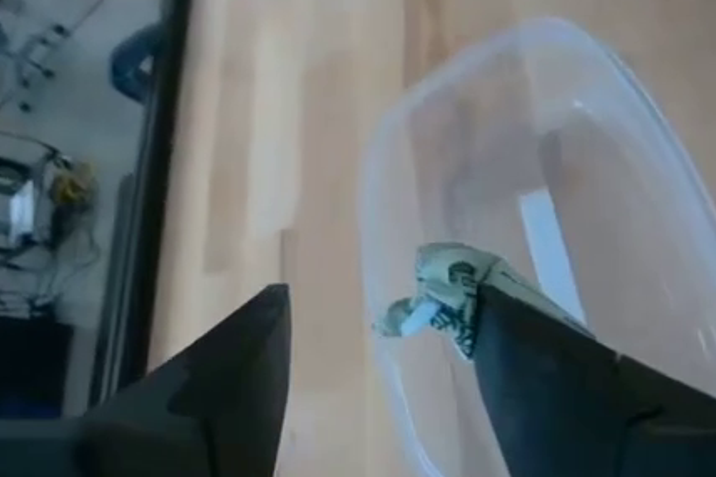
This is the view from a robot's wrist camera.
From the lens, the tub at x=579, y=226 is about 180 mm away.
